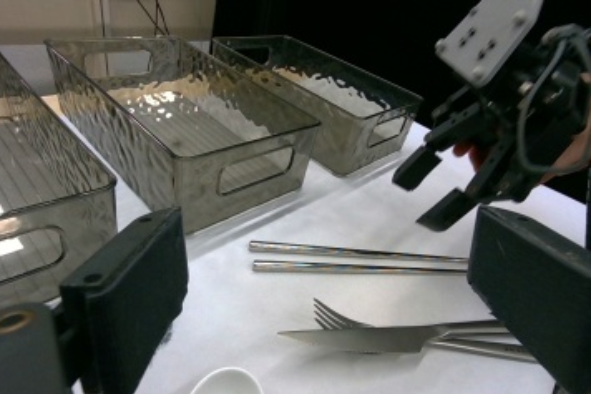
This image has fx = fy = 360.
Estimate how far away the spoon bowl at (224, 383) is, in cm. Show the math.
Real size ≈ 3.2 cm
Edge pixels: (198, 382), (258, 382)
Apparent size = 258 − 198 = 60 px
Depth = focal length × real size / apparent size = 360 × 3.2 / 60 = 19.2 cm
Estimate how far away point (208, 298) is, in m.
0.252
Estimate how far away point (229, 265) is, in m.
0.281
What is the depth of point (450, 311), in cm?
29.2
